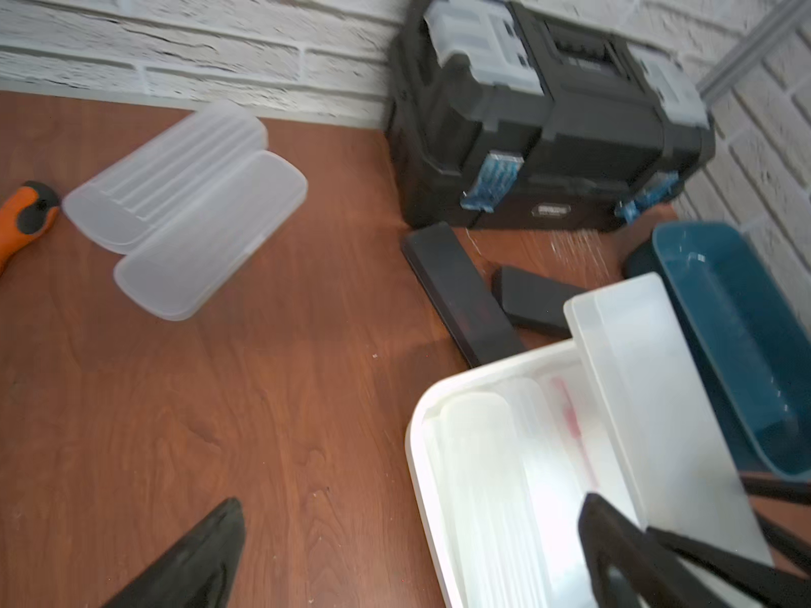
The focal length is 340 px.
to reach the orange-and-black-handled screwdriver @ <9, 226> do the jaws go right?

no

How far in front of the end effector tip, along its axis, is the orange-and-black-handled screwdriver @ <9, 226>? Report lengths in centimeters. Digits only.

23.3

